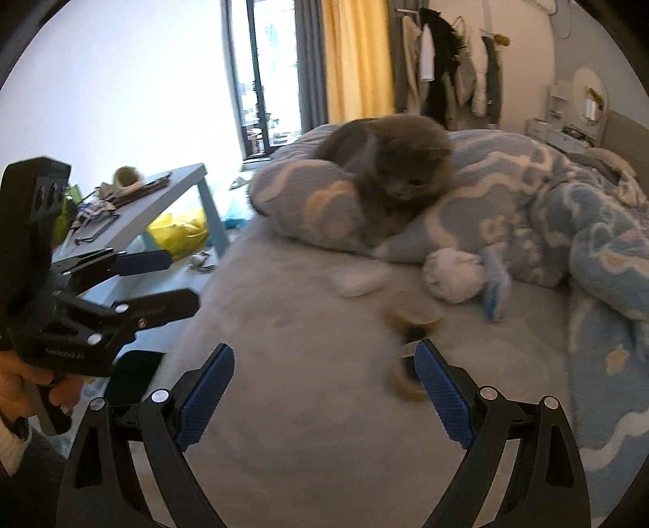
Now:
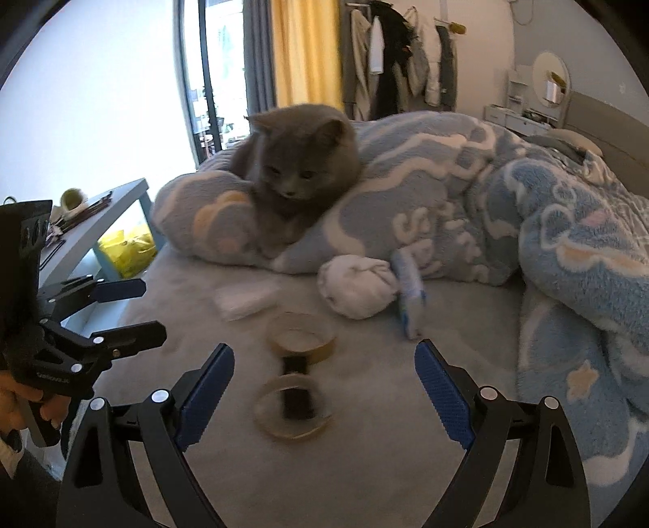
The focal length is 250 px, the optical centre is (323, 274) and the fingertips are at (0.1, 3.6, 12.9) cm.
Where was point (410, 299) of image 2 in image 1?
[500, 286]
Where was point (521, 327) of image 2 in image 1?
[569, 320]
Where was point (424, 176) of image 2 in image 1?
[503, 189]
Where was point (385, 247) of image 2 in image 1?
[474, 245]
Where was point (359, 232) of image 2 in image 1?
[455, 231]
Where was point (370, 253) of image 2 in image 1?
[464, 248]
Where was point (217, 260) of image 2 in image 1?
[318, 243]
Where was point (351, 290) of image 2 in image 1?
[455, 277]
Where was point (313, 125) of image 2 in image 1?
[424, 139]
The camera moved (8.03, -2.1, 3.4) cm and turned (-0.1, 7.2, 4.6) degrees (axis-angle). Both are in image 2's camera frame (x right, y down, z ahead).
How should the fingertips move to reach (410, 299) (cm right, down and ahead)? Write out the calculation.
In image 1: (500, 286)
Lens distortion: too large to triangulate
Depth ≈ 18.3 cm
Right of the camera ≈ 6.6 cm
Down from the camera ≈ 1.9 cm
From the fingertips = (right, down, depth) - fingertips = (6.6, 1.9, 18.3) - (0.1, 3.6, 12.9) = (6.5, -1.7, 5.4) cm
Would closing now pinch that exact spot? no
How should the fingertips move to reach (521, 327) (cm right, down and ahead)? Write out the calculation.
In image 1: (569, 320)
Lens distortion: too large to triangulate
Depth ≈ 19.8 cm
Right of the camera ≈ 20.9 cm
Down from the camera ≈ 5.6 cm
From the fingertips = (right, down, depth) - fingertips = (20.9, 5.6, 19.8) - (0.1, 3.6, 12.9) = (20.8, 2.0, 6.9) cm
Would closing now pinch that exact spot? no
